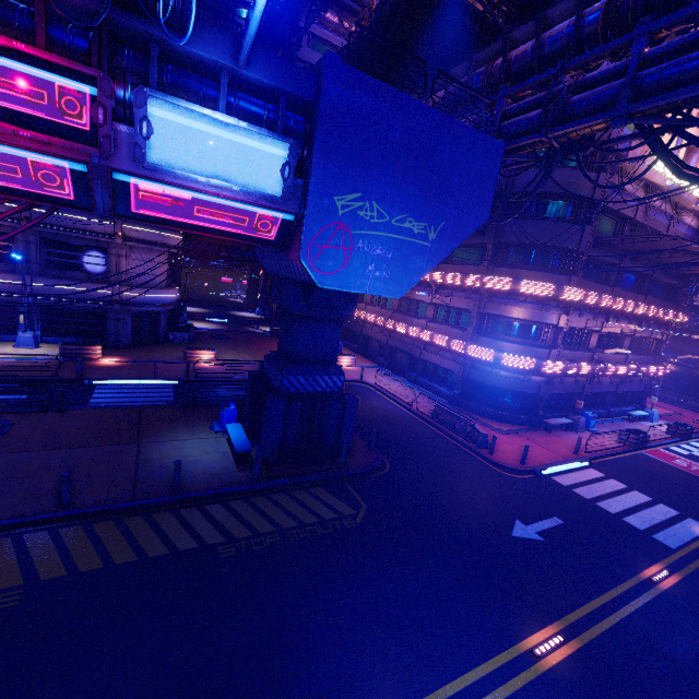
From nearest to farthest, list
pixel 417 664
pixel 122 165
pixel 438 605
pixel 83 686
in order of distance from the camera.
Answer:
1. pixel 83 686
2. pixel 417 664
3. pixel 122 165
4. pixel 438 605

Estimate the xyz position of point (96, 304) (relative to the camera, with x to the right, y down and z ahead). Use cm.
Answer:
(-1807, -324, 2498)

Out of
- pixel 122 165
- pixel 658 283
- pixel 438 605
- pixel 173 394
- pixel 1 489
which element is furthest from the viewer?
pixel 658 283

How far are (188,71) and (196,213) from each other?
3.30 m

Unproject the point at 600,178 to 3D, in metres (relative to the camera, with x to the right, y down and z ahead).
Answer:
(14.75, -10.06, 20.56)

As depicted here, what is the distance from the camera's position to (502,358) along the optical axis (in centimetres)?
2250

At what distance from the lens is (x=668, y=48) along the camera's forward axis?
1062cm

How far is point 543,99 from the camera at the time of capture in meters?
14.1

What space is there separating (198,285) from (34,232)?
5727 centimetres

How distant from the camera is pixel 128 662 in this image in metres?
6.83

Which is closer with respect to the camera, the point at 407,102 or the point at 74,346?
the point at 407,102

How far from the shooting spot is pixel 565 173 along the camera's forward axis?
67.6 feet

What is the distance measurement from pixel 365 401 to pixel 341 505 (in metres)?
11.7

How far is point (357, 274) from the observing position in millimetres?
11359

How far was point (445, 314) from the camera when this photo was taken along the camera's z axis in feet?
91.9

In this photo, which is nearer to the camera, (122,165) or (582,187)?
(122,165)

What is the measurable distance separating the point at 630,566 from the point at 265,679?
1227cm

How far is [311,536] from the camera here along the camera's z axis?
10867mm

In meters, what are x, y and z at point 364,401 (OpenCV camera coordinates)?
(1.01, 3.56, 24.00)

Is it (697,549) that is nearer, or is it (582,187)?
(697,549)

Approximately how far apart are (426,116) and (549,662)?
49.8 ft

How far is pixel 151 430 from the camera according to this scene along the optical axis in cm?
1523

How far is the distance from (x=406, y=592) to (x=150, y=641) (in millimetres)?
6102
